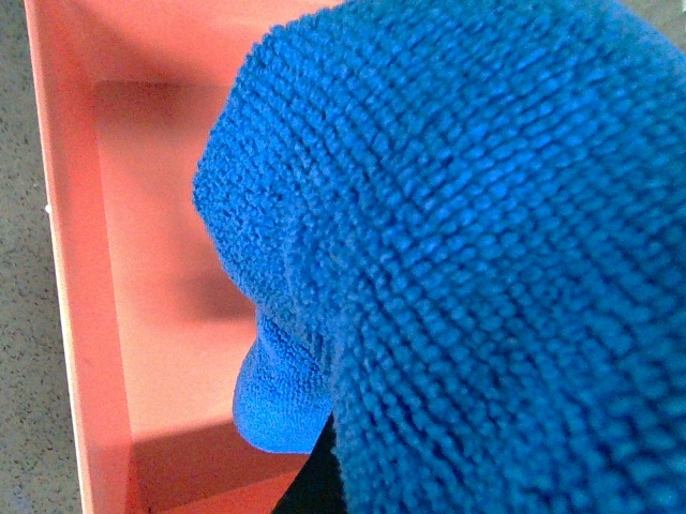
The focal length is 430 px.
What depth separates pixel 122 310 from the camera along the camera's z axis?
283mm

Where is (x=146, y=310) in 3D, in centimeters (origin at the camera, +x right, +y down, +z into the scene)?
(-13.4, 3.2, 28.9)

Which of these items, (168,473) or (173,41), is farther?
(168,473)

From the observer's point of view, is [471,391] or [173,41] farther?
[173,41]

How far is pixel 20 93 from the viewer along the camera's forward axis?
273 mm

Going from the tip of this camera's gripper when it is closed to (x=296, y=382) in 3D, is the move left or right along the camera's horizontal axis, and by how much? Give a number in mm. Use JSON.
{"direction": "left", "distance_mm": 21}

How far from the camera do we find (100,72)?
269 millimetres

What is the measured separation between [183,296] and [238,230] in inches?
9.31

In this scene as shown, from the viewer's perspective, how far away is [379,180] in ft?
0.214

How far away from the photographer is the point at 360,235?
6.5 cm

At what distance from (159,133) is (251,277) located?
0.847 ft

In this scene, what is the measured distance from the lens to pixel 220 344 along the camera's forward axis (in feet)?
1.004

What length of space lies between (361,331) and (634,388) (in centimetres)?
3.4

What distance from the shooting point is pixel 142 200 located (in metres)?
0.292

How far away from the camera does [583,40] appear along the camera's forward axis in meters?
0.061

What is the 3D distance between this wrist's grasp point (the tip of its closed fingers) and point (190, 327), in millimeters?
231

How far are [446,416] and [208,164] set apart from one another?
0.212ft

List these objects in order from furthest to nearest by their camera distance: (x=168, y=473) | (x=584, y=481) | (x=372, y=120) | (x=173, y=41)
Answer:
(x=168, y=473), (x=173, y=41), (x=372, y=120), (x=584, y=481)

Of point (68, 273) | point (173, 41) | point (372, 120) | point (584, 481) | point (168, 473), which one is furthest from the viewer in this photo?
point (168, 473)

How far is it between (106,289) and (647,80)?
0.277 metres

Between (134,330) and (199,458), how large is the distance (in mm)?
100

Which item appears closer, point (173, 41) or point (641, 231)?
point (641, 231)

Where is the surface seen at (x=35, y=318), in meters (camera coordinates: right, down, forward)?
(-0.196, 0.036, 0.269)

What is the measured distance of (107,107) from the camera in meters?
0.284

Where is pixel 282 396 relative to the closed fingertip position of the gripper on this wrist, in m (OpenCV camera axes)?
(-0.025, 0.016, 0.022)

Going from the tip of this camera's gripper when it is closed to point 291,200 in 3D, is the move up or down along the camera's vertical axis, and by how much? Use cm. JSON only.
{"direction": "up", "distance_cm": 3.3}

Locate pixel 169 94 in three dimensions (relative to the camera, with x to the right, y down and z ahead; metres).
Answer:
(-0.123, -0.119, 0.300)
